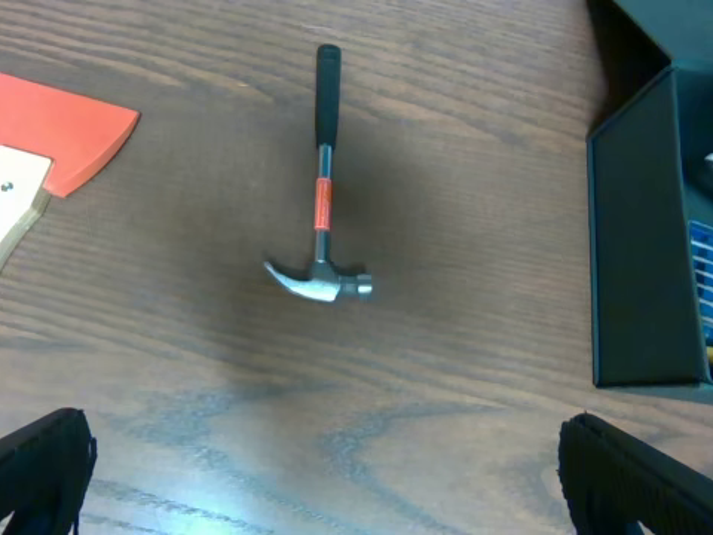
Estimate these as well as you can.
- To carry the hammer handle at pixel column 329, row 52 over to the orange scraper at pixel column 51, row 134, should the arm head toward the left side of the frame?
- yes
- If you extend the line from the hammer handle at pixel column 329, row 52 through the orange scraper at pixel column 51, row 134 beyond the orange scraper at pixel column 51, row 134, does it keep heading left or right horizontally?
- left
